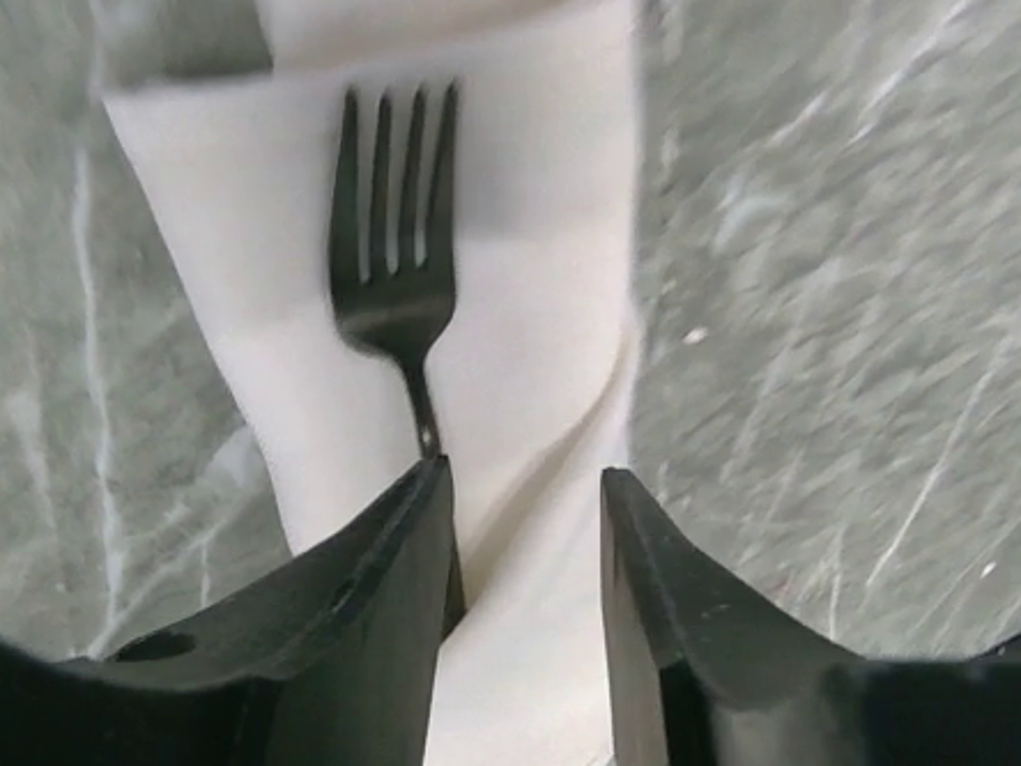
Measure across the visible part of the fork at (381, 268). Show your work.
Real size ≈ 2.5 cm
Endpoints: (329, 268), (453, 270)
Size in the image = √((453 − 329)² + (270 − 268)²) = 124 px
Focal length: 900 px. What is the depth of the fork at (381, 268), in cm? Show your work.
Distance = focal length × real size / size in the image = 900 × 2.5 / 124 = 18.1 cm
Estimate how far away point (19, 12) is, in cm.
14.3
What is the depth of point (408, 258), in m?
0.179
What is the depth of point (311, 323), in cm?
17.8
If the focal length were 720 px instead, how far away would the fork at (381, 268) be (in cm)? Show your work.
Distance = focal length × real size / size in the image = 720 × 2.5 / 124 = 14.5 cm
